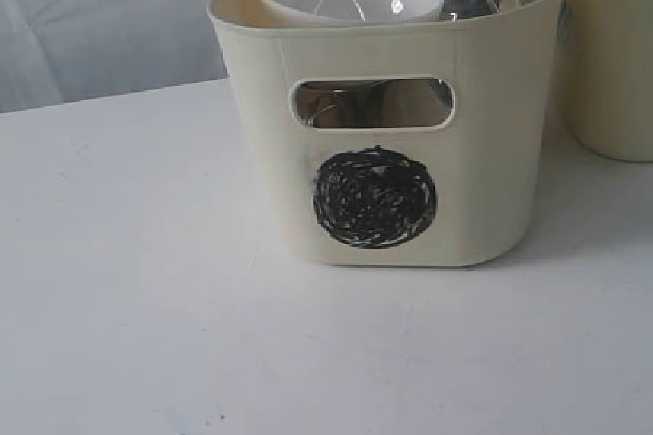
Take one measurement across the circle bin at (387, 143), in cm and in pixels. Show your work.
True span ≈ 16.0 cm
Opposite edges: (243, 125), (543, 125)
Span in pixels = 543 - 243 = 300 px
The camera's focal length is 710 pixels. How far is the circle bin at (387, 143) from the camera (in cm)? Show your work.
Distance = focal length × true span / span in pixels = 710 × 16.0 / 300 = 37.9 cm
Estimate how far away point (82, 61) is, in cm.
73.9
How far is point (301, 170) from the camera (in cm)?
39.3
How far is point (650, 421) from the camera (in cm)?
33.1
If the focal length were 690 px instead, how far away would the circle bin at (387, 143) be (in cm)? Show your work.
Distance = focal length × true span / span in pixels = 690 × 16.0 / 300 = 36.8 cm
